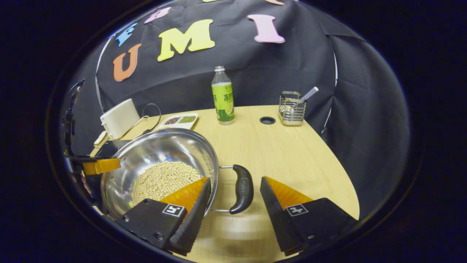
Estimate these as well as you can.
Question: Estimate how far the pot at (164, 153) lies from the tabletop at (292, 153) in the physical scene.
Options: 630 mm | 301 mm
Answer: 301 mm

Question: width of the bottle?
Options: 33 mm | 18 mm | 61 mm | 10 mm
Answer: 61 mm

